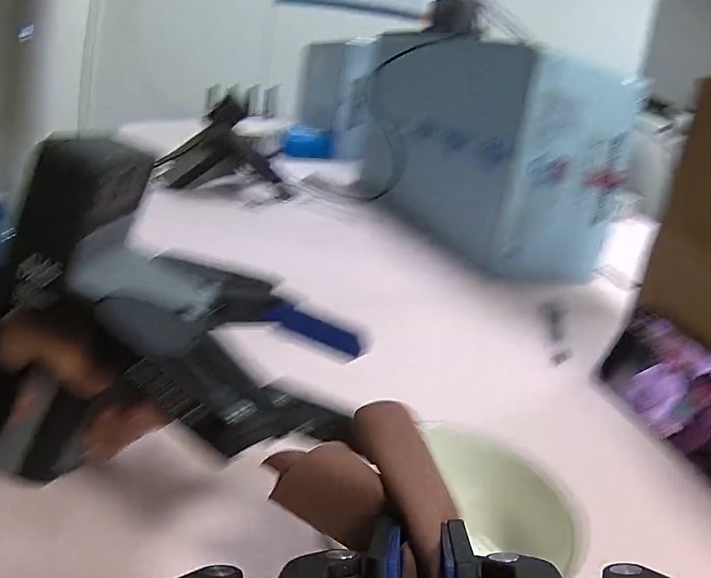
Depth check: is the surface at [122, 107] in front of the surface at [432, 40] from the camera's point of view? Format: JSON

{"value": false}

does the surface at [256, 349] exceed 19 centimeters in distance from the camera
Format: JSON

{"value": true}

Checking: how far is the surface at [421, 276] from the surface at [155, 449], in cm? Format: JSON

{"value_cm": 38.9}

